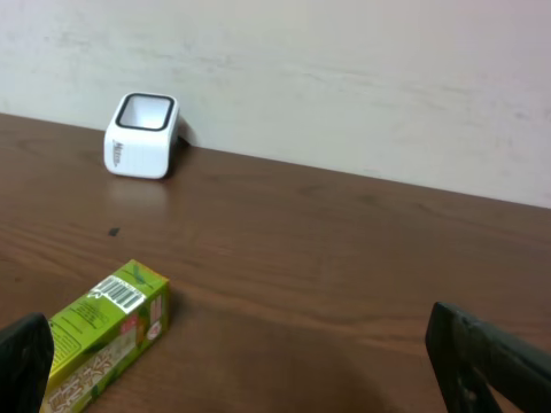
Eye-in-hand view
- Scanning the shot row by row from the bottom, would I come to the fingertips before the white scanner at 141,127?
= yes
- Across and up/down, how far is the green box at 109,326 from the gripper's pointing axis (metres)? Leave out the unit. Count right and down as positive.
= (-0.073, 0.086)
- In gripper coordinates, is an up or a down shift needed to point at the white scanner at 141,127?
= down
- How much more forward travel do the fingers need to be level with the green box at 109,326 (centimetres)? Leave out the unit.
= 9.9
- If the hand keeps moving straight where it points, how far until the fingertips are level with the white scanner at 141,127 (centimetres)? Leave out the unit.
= 41.1
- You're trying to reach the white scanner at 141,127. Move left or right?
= left
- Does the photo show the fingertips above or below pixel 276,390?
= above
